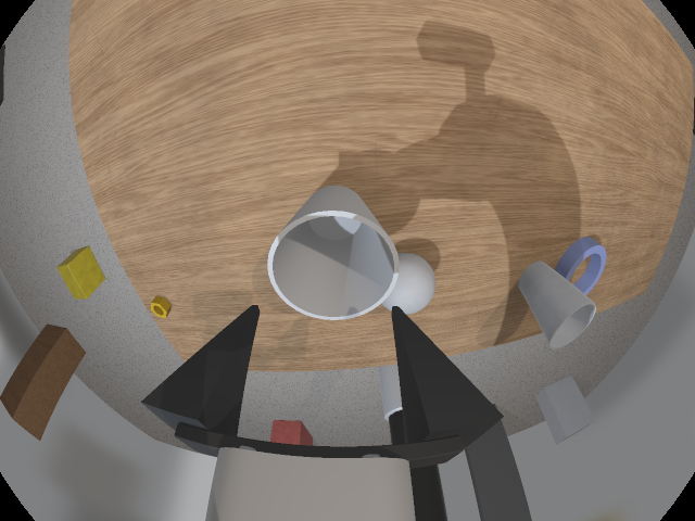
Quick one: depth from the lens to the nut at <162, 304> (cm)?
The nut at <162, 304> sits about 26.2 centimeters away.
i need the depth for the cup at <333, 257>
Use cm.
Estimated at 21.1 centimeters.
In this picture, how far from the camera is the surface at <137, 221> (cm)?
Maybe 21.2 centimeters.
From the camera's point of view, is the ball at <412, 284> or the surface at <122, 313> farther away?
The more distant is the surface at <122, 313>.
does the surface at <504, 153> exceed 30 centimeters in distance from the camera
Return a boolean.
False
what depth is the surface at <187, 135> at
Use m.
Approximately 0.172 meters.
